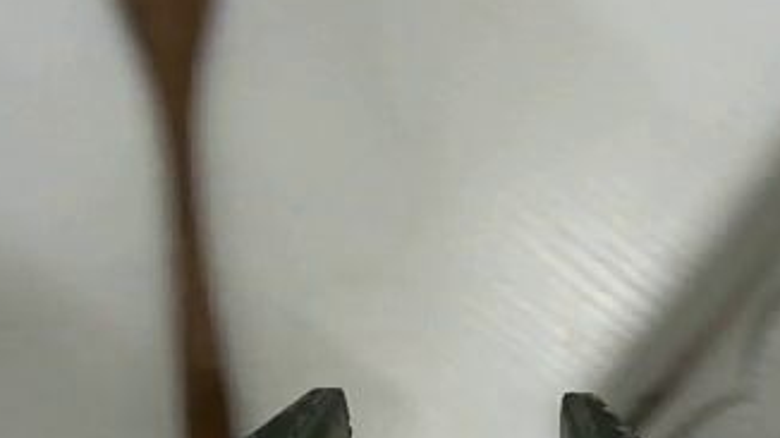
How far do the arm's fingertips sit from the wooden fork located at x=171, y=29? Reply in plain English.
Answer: The straight-line distance between the gripper tips and the wooden fork located at x=171, y=29 is 113 millimeters.
